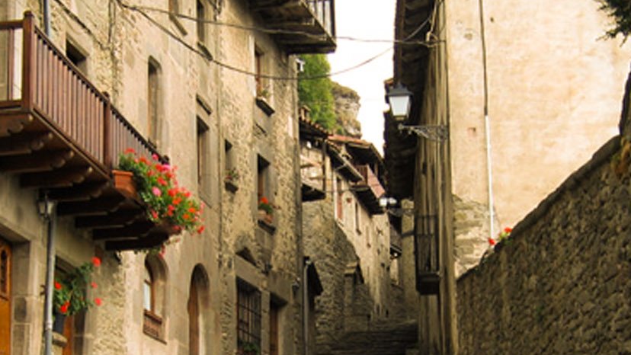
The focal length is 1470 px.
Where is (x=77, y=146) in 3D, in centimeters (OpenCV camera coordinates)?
(-234, -30, 1441)

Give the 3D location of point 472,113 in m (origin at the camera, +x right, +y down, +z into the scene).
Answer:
(2.12, -0.86, 19.89)

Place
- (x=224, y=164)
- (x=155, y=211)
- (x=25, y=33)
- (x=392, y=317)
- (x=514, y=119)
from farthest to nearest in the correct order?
1. (x=392, y=317)
2. (x=224, y=164)
3. (x=514, y=119)
4. (x=155, y=211)
5. (x=25, y=33)

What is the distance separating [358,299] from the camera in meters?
40.8

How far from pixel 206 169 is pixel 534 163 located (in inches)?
213

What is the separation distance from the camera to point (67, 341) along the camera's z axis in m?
16.5

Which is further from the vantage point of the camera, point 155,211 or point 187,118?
point 187,118

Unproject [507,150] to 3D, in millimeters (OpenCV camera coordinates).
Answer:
(2569, -364, 19792)

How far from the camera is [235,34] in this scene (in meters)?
24.9

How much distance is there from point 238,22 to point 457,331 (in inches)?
297

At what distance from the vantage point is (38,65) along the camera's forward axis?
13823 millimetres

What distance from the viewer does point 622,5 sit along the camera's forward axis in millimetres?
14187

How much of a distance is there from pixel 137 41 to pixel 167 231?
3267 millimetres

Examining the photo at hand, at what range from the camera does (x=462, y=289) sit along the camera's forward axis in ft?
64.1

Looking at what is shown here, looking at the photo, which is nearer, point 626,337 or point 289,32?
point 626,337

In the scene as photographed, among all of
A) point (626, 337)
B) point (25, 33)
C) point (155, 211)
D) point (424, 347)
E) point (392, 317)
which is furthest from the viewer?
point (392, 317)

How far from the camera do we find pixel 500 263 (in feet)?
53.9

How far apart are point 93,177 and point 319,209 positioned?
73.7ft

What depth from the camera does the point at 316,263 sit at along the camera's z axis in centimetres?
3607

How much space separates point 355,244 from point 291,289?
14.9 metres

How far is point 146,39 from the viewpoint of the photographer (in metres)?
19.8

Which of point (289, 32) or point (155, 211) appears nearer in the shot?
point (155, 211)

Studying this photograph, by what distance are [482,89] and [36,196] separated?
7.05 meters
